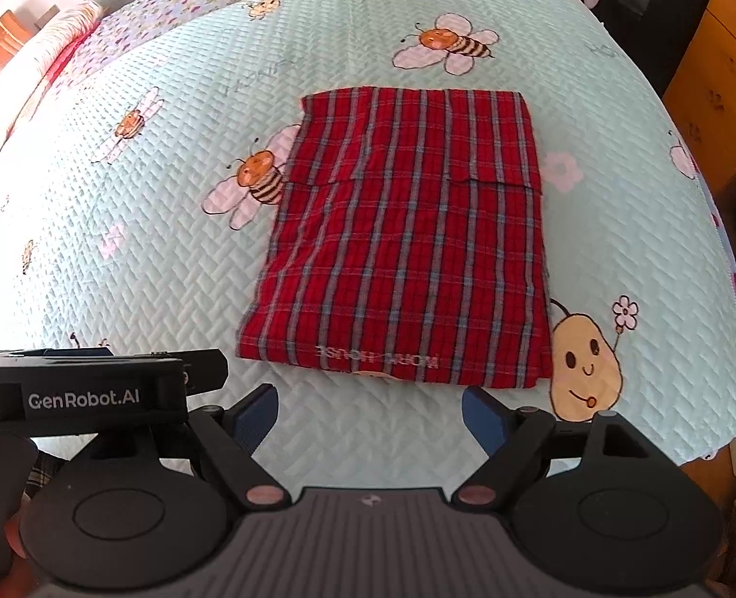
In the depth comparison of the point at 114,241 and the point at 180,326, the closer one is the point at 180,326.
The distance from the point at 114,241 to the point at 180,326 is 213 mm.
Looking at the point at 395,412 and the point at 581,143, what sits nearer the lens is the point at 395,412.
